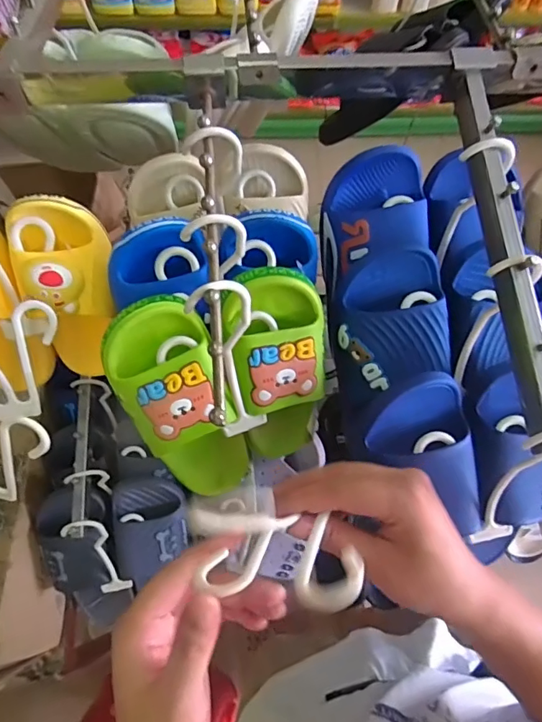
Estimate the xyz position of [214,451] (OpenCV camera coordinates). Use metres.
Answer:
(-0.057, 0.090, 0.471)

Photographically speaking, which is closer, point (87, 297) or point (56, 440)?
point (87, 297)

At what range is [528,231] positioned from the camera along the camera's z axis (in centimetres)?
50.2

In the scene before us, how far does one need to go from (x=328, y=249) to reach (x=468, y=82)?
18.5cm

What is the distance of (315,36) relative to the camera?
7.005ft

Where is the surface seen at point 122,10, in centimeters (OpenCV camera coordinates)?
(-53.8, -127.0, 171.1)

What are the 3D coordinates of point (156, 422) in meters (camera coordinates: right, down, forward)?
(-0.096, 0.052, 0.395)

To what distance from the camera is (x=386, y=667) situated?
0.517 meters

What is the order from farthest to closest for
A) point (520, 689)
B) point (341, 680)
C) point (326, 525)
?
point (341, 680)
point (520, 689)
point (326, 525)

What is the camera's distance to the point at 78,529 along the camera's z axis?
57.1cm

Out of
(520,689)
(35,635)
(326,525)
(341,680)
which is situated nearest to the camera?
(326,525)

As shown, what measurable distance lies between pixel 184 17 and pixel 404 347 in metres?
1.930

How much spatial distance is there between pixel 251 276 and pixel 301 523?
19.7 centimetres

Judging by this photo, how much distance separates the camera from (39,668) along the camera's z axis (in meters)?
0.688

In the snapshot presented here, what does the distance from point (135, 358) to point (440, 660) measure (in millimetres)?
453

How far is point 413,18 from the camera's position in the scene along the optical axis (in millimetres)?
602

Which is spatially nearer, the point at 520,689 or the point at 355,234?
the point at 520,689

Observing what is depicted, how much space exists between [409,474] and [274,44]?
0.518 meters

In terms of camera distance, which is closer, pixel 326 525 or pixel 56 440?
pixel 326 525

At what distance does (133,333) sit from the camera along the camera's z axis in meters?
0.387

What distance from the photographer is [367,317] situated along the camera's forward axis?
43.7 centimetres

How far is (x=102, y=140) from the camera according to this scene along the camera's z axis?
54.9cm

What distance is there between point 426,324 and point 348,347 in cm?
7.3
